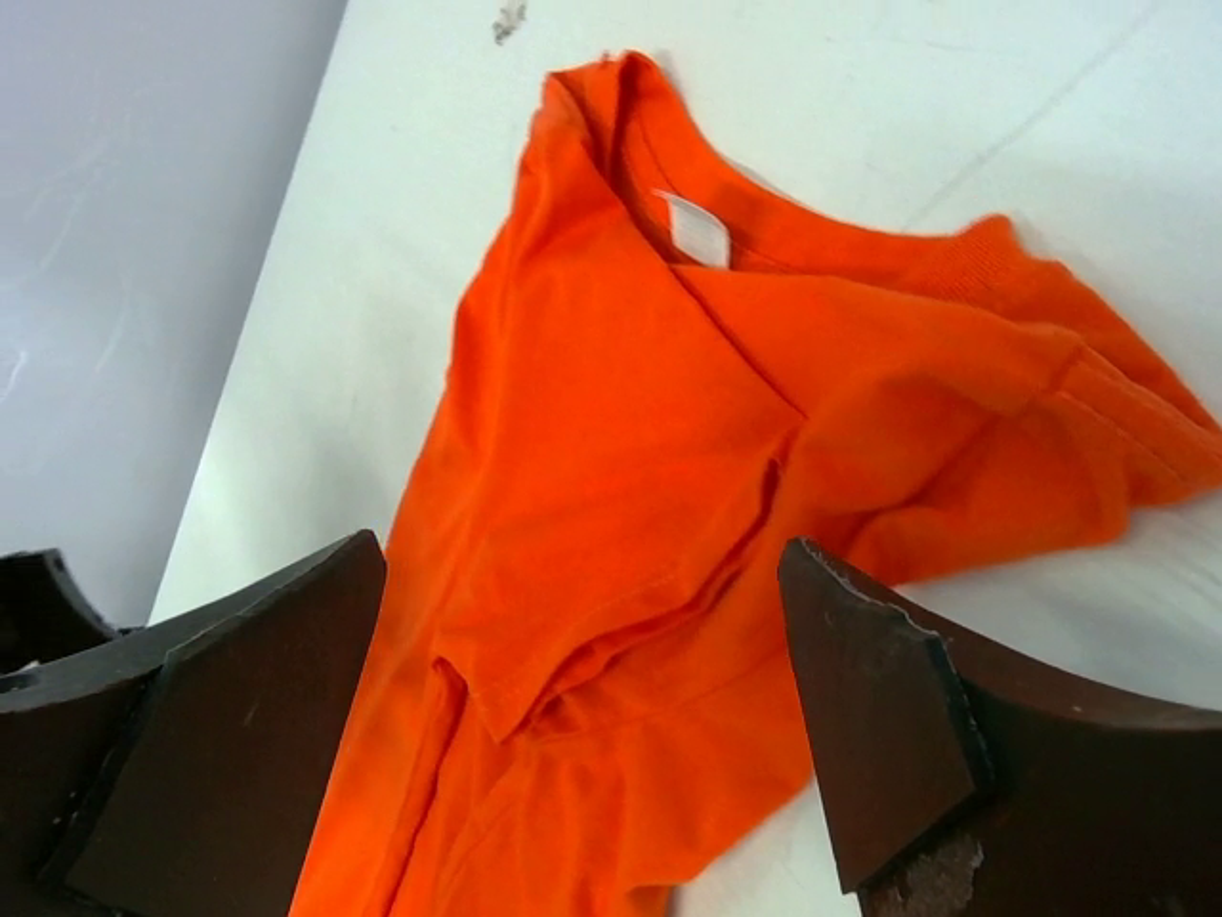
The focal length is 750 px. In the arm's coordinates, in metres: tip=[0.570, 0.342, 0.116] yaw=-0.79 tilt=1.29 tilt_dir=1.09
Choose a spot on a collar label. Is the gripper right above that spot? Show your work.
Collar label: pixel (697, 230)
Going straight down, the gripper lands at: (766, 582)
Offset right in the image ≈ -0.019 m
Offset up in the image ≈ 0.112 m
Image right, in the arm's axes = (cos(yaw), sin(yaw)) = (cos(-0.79), sin(-0.79)) = (0.704, -0.710)
Image up, in the arm's axes = (-sin(yaw), cos(yaw)) = (0.710, 0.704)
Move = offset right × image right + offset up × image up = -0.019 × (0.704, -0.710) + 0.112 × (0.710, 0.704) = (0.066, 0.092) m
New position = tip + move = (0.570, 0.342) + (0.066, 0.092) = (0.636, 0.434) m
Length of the move = √(0.066² + 0.092²) = 0.113 m
Lined up (within 0.02 m)? 0.113 ≥ 0.02, so no
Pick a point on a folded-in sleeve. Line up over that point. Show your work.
Folded-in sleeve: pixel (575, 633)
Going straight down, the gripper lands at: (766, 582)
Offset right in the image ≈ -0.072 m
Offset up in the image ≈ -0.010 m
Image right, in the arm's axes = (cos(yaw), sin(yaw)) = (cos(-0.79), sin(-0.79)) = (0.704, -0.710)
Image up, in the arm's axes = (-sin(yaw), cos(yaw)) = (0.710, 0.704)
Move = offset right × image right + offset up × image up = -0.072 × (0.704, -0.710) + (-0.010) × (0.710, 0.704) = (-0.058, 0.044) m
New position = tip + move = (0.570, 0.342) + (-0.058, 0.044) = (0.512, 0.386) m
Length of the move = √((-0.058)² + 0.044²) = 0.073 m
Lined up before the move (within 0.02 m)? 0.073 ≥ 0.02, so no
